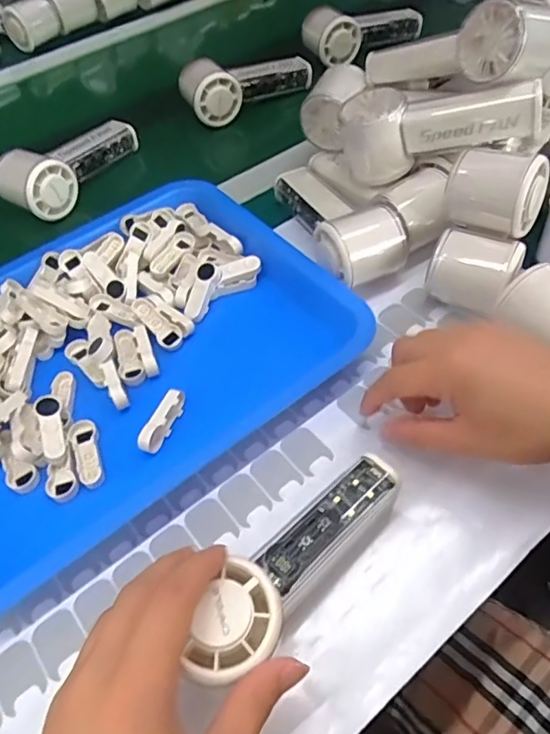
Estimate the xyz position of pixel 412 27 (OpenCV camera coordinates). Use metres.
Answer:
(0.179, -0.440, 0.715)

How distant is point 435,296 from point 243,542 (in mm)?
235

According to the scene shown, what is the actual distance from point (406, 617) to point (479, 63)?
396mm

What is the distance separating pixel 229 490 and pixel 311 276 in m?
0.179

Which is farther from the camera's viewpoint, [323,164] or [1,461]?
[323,164]

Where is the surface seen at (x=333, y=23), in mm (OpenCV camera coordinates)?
(70, -407, 652)

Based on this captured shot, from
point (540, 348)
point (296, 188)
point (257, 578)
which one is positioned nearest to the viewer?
point (257, 578)

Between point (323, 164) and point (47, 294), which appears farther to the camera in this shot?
point (323, 164)

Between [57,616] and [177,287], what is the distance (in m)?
0.251

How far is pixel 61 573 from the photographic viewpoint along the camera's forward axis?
32.5cm

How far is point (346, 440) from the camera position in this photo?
0.374 m

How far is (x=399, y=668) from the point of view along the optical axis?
11.41 inches

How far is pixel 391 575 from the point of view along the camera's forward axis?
32.3cm

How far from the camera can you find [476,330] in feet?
1.027

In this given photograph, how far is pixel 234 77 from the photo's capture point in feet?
2.060

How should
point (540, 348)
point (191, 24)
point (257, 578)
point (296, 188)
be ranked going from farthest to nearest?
point (191, 24) → point (296, 188) → point (540, 348) → point (257, 578)

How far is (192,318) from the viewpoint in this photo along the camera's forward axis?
0.434 m

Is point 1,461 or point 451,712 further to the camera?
point 451,712

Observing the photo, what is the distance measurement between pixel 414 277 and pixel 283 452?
0.625 feet

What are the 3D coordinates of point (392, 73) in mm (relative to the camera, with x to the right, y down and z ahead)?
(102, -255, 478)

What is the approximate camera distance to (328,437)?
37.7 cm

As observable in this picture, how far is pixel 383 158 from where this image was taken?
1.505 feet

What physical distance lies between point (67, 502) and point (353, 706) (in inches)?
8.15
